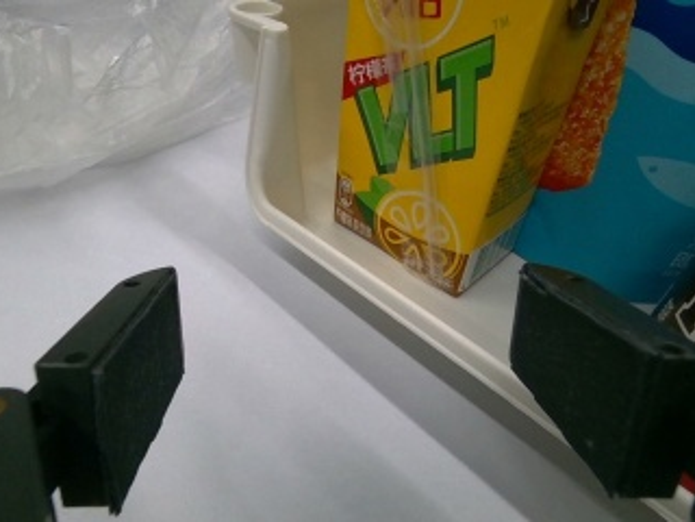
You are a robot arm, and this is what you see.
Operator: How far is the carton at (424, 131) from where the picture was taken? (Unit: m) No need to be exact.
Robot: 0.15 m
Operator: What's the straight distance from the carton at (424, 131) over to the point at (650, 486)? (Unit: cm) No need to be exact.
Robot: 11 cm
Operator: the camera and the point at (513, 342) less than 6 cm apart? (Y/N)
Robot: N
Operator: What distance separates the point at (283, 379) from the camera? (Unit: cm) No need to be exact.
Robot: 15 cm
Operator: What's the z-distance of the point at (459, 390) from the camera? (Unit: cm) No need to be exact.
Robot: 15 cm
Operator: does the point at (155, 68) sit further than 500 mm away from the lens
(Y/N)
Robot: N
